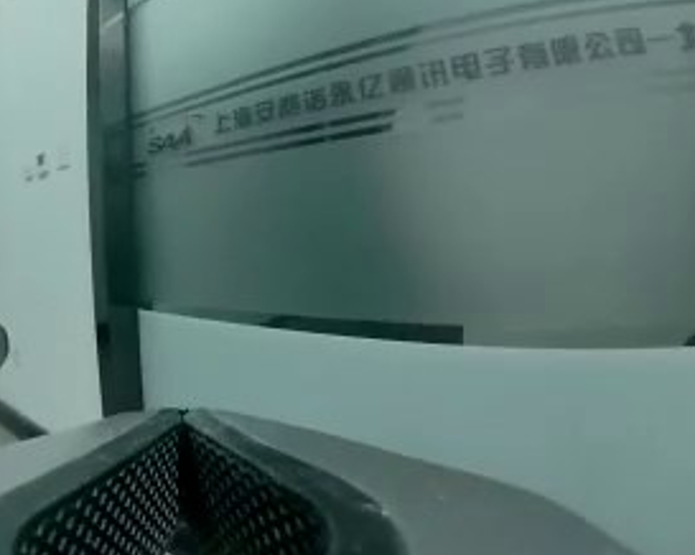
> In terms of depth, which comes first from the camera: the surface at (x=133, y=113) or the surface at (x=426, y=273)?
the surface at (x=426, y=273)
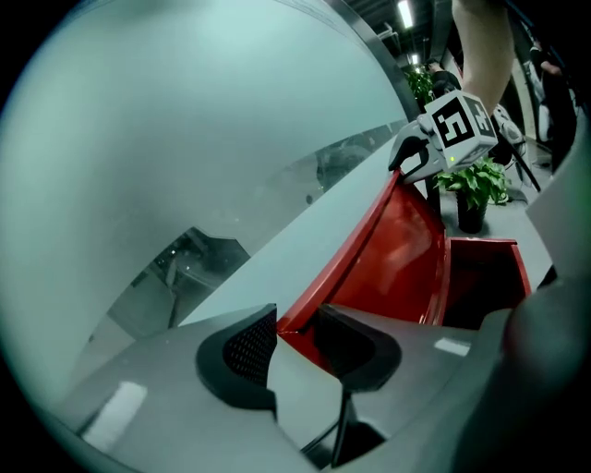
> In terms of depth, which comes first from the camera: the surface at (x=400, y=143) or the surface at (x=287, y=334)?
the surface at (x=287, y=334)
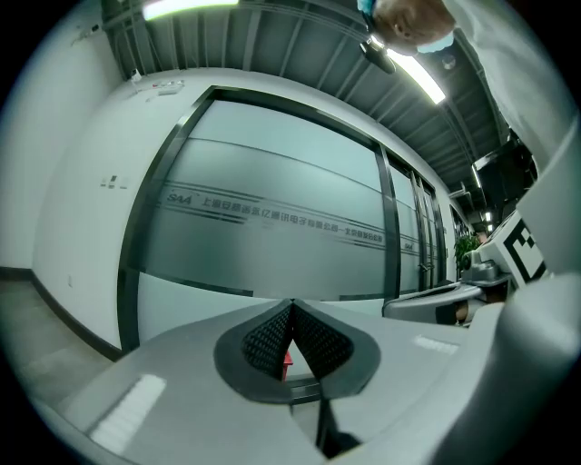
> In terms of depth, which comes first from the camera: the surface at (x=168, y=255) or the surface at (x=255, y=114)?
the surface at (x=168, y=255)
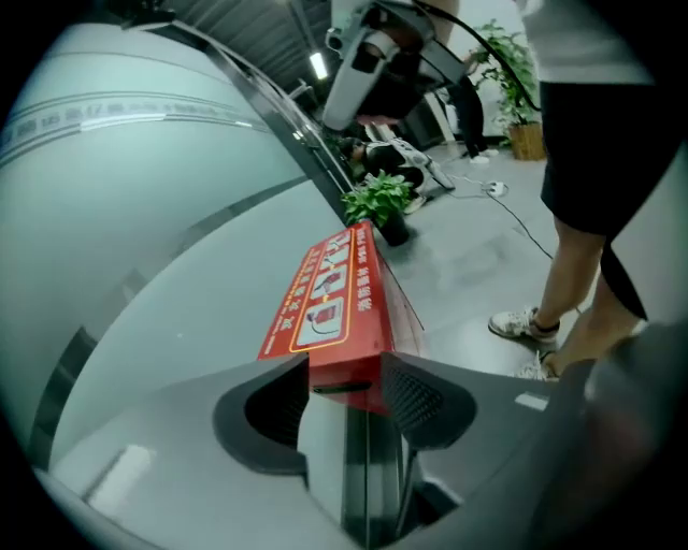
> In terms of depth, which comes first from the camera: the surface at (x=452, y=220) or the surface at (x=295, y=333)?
the surface at (x=295, y=333)
